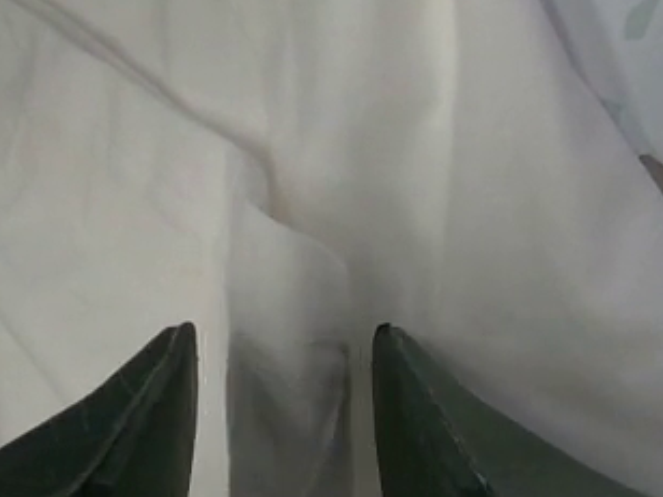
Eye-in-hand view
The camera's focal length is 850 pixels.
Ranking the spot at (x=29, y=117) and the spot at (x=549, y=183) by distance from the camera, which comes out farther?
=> spot at (x=29, y=117)
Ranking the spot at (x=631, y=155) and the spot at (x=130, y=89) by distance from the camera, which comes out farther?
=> spot at (x=130, y=89)
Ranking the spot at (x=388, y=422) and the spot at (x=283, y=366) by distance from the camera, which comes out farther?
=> spot at (x=283, y=366)
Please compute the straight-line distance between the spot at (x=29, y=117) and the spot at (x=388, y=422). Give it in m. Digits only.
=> 0.130
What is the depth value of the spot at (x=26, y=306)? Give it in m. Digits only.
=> 0.203
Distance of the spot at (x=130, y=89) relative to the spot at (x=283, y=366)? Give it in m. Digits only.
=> 0.074
